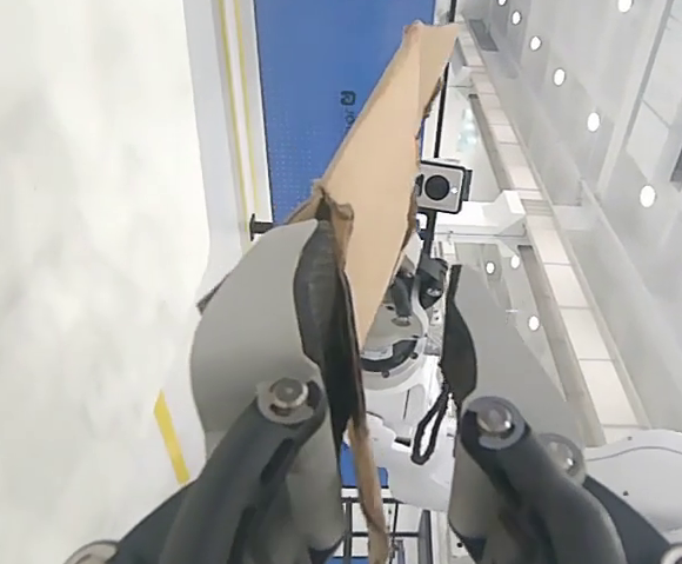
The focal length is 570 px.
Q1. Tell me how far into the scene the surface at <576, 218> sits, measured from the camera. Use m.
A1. 6.20 m.

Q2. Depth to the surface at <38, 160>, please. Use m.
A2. 0.32 m.

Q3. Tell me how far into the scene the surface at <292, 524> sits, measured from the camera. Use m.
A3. 0.09 m.

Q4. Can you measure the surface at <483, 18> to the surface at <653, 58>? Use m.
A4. 3.07 m.

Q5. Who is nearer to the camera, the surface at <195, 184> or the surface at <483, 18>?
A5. The surface at <195, 184>.

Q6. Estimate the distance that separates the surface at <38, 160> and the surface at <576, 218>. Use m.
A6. 6.57 m.

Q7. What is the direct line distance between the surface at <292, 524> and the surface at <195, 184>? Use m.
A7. 0.58 m.

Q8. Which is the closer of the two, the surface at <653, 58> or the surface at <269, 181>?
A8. The surface at <269, 181>.

